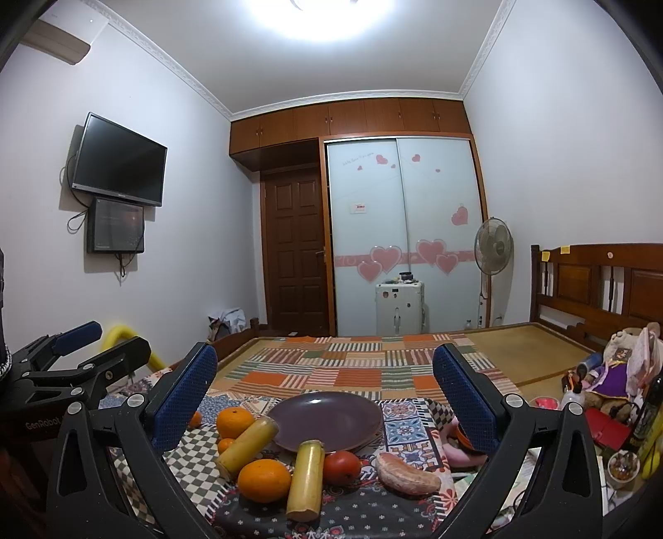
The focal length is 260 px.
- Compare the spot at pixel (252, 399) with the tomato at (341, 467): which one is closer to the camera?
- The tomato at (341, 467) is closer to the camera.
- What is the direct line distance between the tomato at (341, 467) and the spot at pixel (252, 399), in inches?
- Approximately 12.3 inches.
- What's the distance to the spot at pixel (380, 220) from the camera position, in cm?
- Close to 225.5 centimeters.
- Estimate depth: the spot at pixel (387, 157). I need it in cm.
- Roughly 219.9 centimeters.
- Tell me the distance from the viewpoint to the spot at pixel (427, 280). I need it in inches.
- Estimated at 86.0 inches.
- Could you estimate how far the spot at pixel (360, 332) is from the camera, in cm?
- Looks like 232.8 centimeters.
